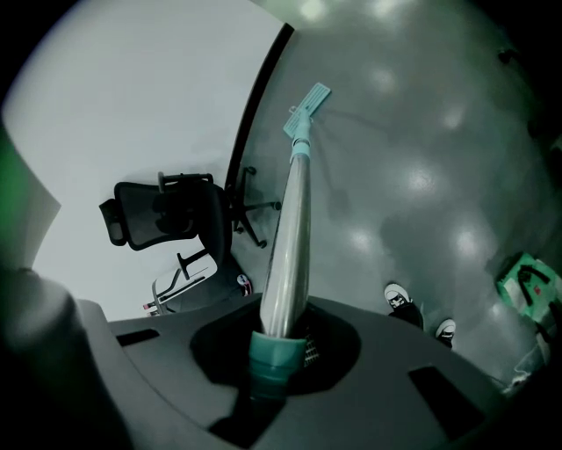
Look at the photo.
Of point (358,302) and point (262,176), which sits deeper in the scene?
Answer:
point (262,176)
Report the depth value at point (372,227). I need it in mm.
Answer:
roughly 573 mm
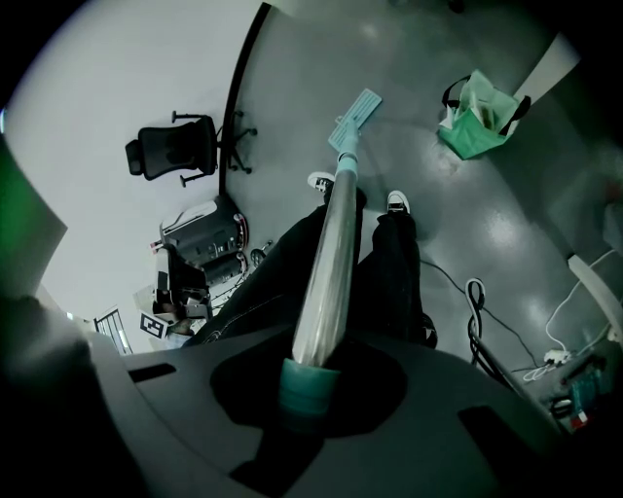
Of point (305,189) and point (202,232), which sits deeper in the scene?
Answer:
point (202,232)
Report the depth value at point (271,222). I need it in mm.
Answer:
roughly 1451 mm
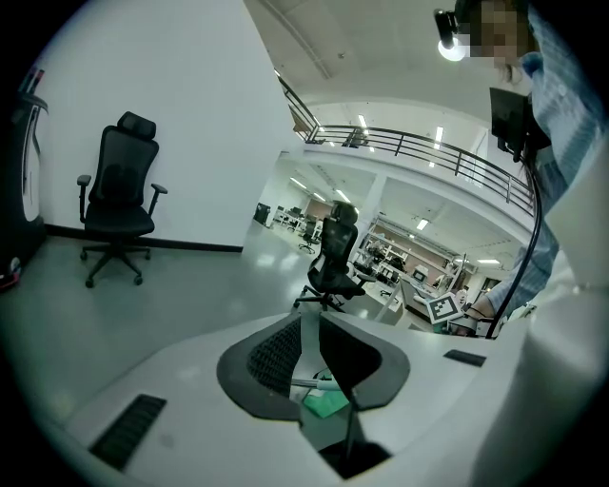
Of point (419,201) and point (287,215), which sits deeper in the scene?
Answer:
point (287,215)
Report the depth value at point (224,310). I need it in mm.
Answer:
roughly 983 mm
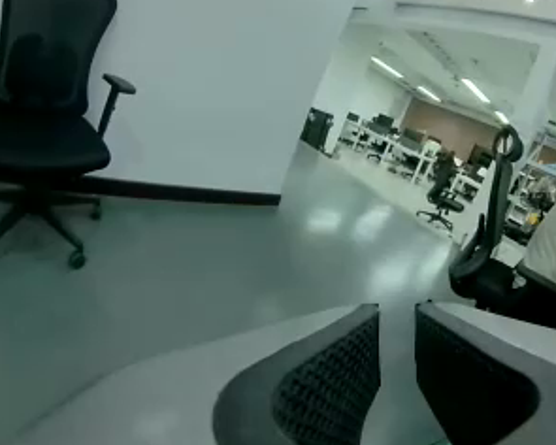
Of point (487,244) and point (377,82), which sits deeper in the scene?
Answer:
point (377,82)
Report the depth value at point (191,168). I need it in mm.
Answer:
roughly 1857 mm
